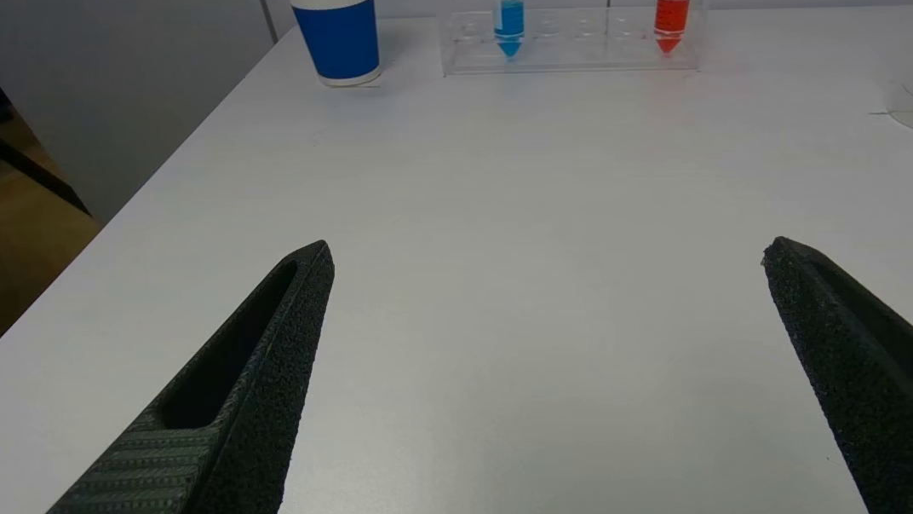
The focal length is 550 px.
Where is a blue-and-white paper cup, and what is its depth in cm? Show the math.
Position in the image: (341, 25)
Endpoints: (300, 28), (376, 23)
Span in the image = √((376 − 300)² + (28 − 23)²) = 76 px
Real span ≈ 6.4 cm
Depth = focal length × real span / span in the image = 550 × 6.4 / 76 = 46.3 cm
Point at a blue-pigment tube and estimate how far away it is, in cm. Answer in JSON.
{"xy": [512, 44], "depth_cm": 50.5}
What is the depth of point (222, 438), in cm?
7.2
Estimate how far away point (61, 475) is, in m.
0.231
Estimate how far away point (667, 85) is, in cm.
47.8
